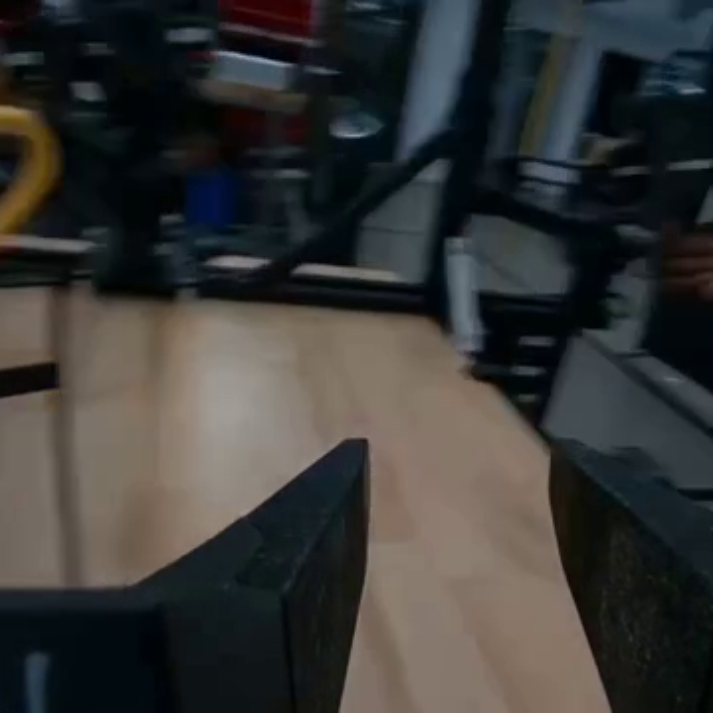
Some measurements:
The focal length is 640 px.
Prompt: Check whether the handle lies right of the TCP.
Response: No.

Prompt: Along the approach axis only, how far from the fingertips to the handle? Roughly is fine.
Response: About 0.18 meters.

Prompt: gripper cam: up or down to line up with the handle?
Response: Up.

